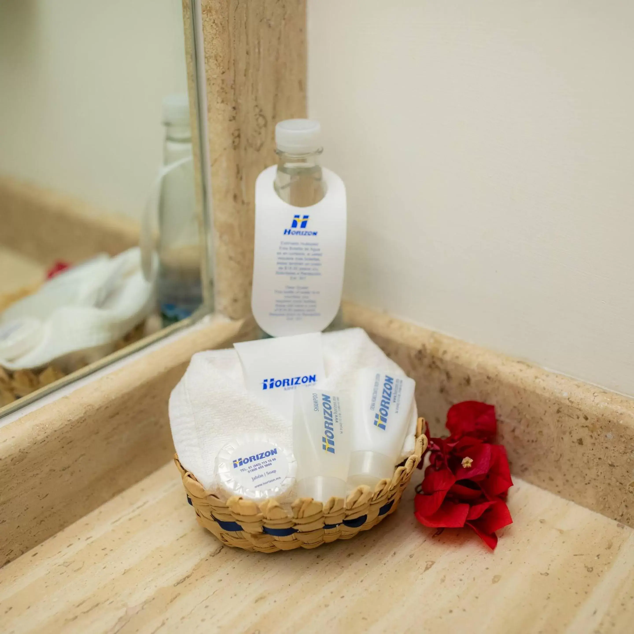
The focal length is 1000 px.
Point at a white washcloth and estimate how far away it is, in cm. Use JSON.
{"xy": [243, 411], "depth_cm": 67.8}
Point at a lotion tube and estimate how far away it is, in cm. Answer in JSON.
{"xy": [378, 423], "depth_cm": 66.9}
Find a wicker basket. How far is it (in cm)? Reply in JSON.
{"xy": [305, 511], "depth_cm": 62.7}
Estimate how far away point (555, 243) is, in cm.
68.5
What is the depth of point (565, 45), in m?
0.64
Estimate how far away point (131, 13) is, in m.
0.84
